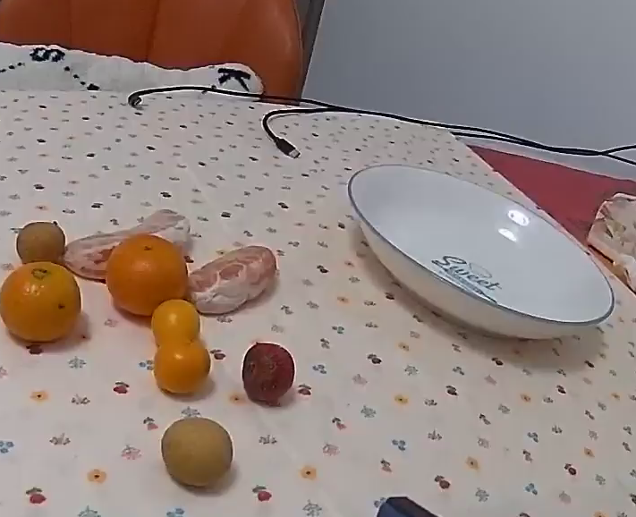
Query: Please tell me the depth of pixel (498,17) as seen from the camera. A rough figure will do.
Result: Somewhere near 135 centimetres.
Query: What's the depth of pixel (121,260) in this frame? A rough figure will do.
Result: That's 31 centimetres.
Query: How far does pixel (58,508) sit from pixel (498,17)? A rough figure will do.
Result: 138 centimetres or so.
